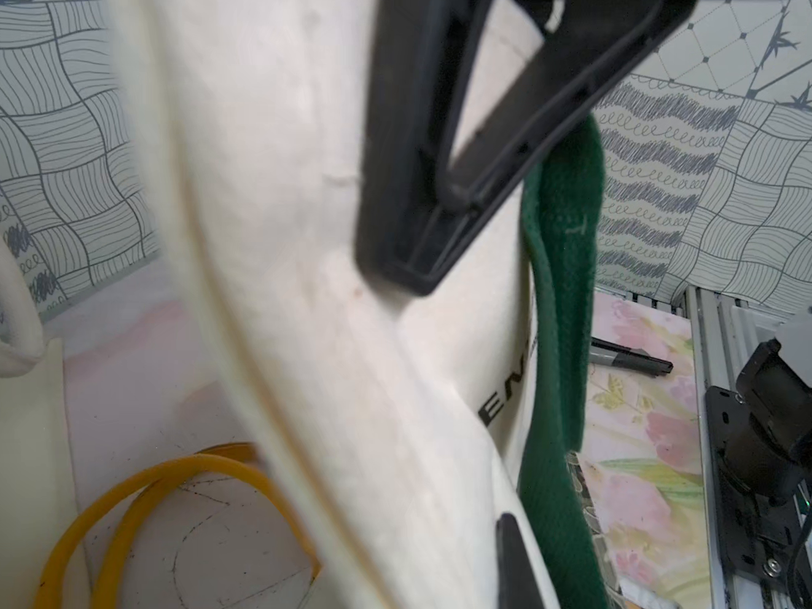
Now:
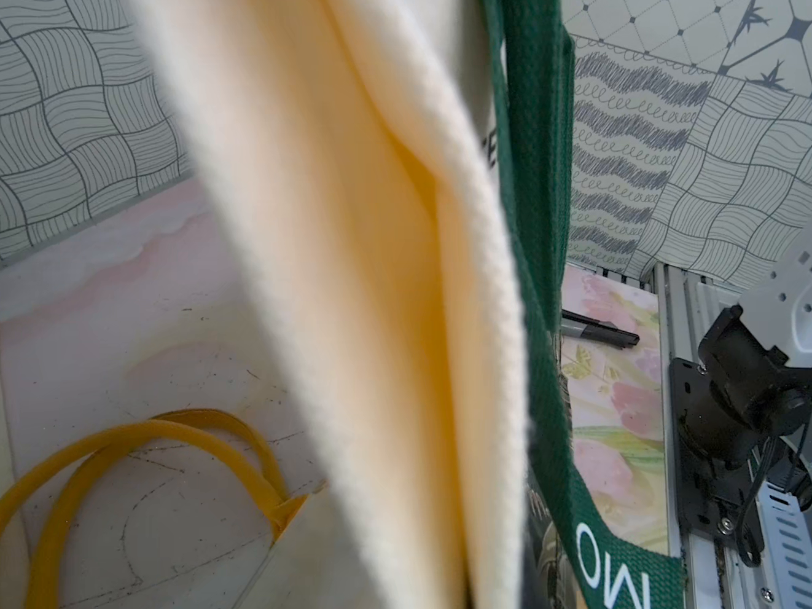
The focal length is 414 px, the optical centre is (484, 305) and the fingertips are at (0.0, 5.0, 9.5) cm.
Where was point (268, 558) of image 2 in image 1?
[308, 594]
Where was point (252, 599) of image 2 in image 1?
out of view
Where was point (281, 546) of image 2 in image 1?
[319, 587]
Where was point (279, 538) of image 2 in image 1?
[318, 575]
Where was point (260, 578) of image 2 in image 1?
out of view
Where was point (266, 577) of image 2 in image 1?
out of view
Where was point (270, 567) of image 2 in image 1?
[310, 605]
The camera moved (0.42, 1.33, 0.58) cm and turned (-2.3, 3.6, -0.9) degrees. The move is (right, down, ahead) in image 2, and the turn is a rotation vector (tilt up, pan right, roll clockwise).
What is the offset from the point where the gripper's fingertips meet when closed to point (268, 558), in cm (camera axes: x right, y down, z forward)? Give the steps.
Match in image 1: (308, 594)
Lens distortion: small, but non-square pixels can throw off triangulation
Estimated depth ~ 27.9 cm
Right of the camera ~ -14.6 cm
Down from the camera ~ 16.0 cm
From the fingertips = (right, down, depth) - fingertips = (-14.6, 16.0, 27.9) - (0.0, 5.0, 9.5) = (-14.6, 11.0, 18.4) cm
Between the fingers? no
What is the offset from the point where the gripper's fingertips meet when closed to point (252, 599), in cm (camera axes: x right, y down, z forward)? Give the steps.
Match in image 1: out of view, so can't triangulate
Estimated depth ~ 26.4 cm
Right of the camera ~ -14.8 cm
Down from the camera ~ 17.6 cm
From the fingertips = (right, down, depth) - fingertips = (-14.8, 17.6, 26.4) - (0.0, 5.0, 9.5) = (-14.8, 12.6, 16.9) cm
Between the fingers? no
